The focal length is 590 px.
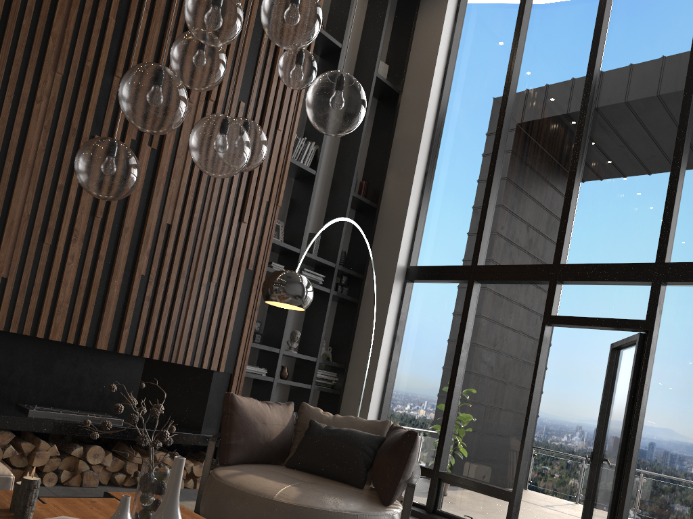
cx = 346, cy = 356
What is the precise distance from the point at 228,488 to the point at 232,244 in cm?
242

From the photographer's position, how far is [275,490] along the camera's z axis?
11.5 feet

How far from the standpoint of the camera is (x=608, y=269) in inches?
194

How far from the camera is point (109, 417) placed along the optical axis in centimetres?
472

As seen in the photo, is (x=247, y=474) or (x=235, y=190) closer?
(x=247, y=474)

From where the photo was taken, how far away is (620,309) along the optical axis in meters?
4.90

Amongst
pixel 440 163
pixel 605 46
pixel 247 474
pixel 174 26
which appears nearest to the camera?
pixel 247 474

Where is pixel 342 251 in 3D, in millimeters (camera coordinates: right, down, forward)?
(-41, -1153, 6555)

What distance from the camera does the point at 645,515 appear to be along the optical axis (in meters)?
4.50

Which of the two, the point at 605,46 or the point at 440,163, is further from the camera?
the point at 440,163

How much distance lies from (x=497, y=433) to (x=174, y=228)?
3.36 meters

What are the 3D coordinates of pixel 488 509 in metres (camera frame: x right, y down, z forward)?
(1.29, 1.39, 5.38)

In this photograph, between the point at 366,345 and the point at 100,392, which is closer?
the point at 100,392

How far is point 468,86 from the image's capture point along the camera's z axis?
21.2 ft

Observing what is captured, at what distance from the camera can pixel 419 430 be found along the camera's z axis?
609 cm

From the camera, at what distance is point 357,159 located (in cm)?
637

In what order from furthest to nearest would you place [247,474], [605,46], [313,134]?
[313,134] > [605,46] > [247,474]

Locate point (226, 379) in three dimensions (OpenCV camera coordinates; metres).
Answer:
(-1.08, 0.21, 5.32)

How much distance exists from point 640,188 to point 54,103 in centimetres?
458

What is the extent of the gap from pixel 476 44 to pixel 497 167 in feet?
5.34

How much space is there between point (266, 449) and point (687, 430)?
123 inches

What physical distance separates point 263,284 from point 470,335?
113 inches

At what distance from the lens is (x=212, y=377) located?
522cm
